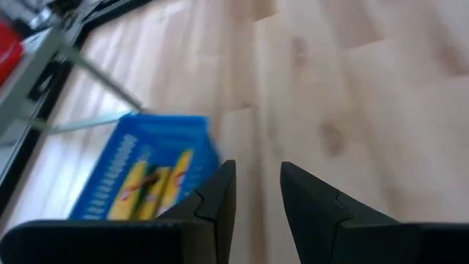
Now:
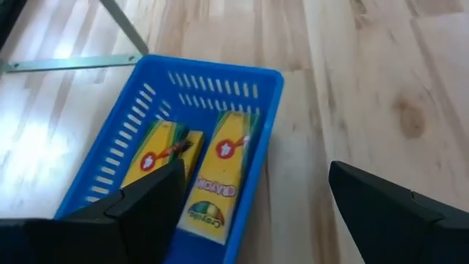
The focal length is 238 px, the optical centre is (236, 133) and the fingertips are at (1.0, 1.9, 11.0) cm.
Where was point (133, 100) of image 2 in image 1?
[115, 149]
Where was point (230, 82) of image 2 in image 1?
[179, 127]
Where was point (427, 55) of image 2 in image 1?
[351, 84]
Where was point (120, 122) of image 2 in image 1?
[105, 166]
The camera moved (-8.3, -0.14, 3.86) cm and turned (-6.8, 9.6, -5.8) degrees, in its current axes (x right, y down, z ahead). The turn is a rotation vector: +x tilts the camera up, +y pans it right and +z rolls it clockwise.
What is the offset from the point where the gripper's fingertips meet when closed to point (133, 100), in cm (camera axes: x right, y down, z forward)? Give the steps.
In image 1: (115, 149)
Lens distortion: small
Without the rotation = (115, 149) rotated by (6.8, -9.6, 5.8) degrees = (60, 105)
Shift in x = 60 - 133 = -73 px
Pixels from centre = 60 - 236 = -176 px
Depth = (focal length * move right - pixels from centre * move ahead) / shift = (238 * (-8.3) - (-176) * 3.86) / (-73) = (-1975.4 - (-679.36)) / (-73) = -1296.04 / (-73) = 17.8 cm
Right of the camera = (x - centre x) * depth / focal length = (133 - 236) * 17.8 / 238 = -7.7 cm
Down from the camera = (y - centre y) * depth / focal length = (100 - 133) * 17.8 / 238 = -2.5 cm
From the fingertips = (right, down, depth) - fingertips = (-7.7, -2.5, 17.8) - (1.0, 1.9, 11.0) = (-8.7, -4.4, 6.8) cm
Is that point where the fingertips would close? no
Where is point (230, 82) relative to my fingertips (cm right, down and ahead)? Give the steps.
In image 1: (179, 127)
Lens distortion: small
Without the rotation = (179, 127) rotated by (6.8, -9.6, 5.8) degrees = (136, 89)
Shift in x = 136 - 230 = -94 px
Pixels from centre = 136 - 236 = -100 px
Depth = (focal length * move right - pixels from centre * move ahead) / shift = (238 * (-8.3) - (-100) * 3.86) / (-94) = (-1975.4 - (-386)) / (-94) = -1589.4 / (-94) = 16.9 cm
Right of the camera = (x - centre x) * depth / focal length = (230 - 236) * 16.9 / 238 = -0.4 cm
Down from the camera = (y - centre y) * depth / focal length = (82 - 133) * 16.9 / 238 = -3.6 cm
From the fingertips = (right, down, depth) - fingertips = (-0.4, -3.6, 16.9) - (1.0, 1.9, 11.0) = (-1.4, -5.5, 5.9) cm
Is that point where the fingertips would close? no
